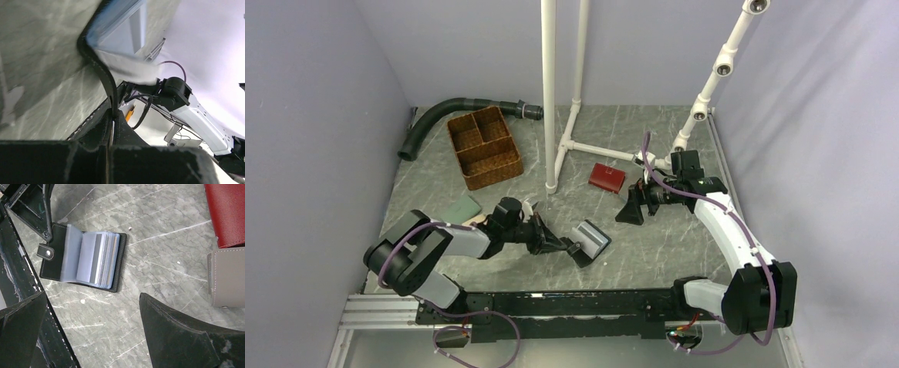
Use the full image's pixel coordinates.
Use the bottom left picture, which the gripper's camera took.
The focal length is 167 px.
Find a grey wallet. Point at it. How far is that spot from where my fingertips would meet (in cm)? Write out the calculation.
Where the fingertips would meet: at (91, 296), depth ≈ 14.9 cm
Grey wallet: at (233, 276), depth ≈ 19.5 cm
Ahead = object depth − fingertip depth = 19.5 − 14.9 = 4.6 cm
Right of the fingertips ≈ 16.7 cm
Down from the fingertips ≈ -1.8 cm
Distance = √(ahead² + right² + down²) = √(4.6² + 16.7² + (-1.8)²) = 17.4 cm
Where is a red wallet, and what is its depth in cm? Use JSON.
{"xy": [235, 211], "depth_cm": 20.4}
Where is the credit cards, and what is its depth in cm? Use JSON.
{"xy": [101, 256], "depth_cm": 28.8}
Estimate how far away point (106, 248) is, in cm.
28.8
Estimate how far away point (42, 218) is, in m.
0.286
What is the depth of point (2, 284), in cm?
42.7
